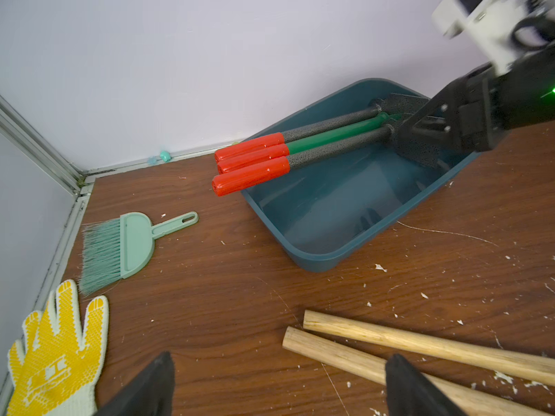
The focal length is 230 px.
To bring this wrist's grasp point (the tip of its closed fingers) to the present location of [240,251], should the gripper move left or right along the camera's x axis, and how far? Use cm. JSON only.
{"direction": "left", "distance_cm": 5.7}

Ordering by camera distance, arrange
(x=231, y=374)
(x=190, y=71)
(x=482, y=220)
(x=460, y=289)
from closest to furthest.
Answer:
(x=231, y=374) → (x=460, y=289) → (x=482, y=220) → (x=190, y=71)

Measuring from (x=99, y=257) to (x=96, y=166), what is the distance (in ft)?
0.804

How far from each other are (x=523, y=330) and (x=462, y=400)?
12.8cm

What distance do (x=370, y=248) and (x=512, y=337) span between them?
0.177 meters

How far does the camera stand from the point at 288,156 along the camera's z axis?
13.87 inches

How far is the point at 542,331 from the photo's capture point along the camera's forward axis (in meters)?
0.259

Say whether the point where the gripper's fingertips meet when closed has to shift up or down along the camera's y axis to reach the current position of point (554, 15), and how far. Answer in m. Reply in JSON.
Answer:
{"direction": "up", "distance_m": 0.199}

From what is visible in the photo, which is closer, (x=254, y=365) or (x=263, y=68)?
(x=254, y=365)

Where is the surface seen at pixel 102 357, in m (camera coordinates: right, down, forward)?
(-0.217, 0.173, 0.276)

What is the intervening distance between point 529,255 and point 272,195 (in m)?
0.369

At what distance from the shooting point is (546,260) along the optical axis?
308 millimetres

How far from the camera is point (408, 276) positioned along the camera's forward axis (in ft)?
1.015

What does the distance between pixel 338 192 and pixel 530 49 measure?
0.243 meters

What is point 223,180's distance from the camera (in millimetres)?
306

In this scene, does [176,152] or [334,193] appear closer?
[334,193]

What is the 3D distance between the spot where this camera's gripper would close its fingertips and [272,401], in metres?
0.205

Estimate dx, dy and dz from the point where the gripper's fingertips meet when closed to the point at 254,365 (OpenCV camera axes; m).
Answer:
(-0.027, 0.117, 0.172)

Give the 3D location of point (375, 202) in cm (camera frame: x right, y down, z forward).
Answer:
(15.9, -0.6, 38.2)

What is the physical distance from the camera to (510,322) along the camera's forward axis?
0.267 m

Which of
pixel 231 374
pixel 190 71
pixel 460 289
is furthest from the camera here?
pixel 190 71

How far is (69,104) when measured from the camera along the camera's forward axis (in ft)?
1.393

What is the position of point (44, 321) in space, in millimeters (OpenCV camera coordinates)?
(-329, 149, 317)

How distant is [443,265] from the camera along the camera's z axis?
1.030ft

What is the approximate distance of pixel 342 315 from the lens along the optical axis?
28.7 cm

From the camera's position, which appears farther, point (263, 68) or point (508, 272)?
point (263, 68)

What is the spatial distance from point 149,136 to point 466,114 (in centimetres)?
52.1
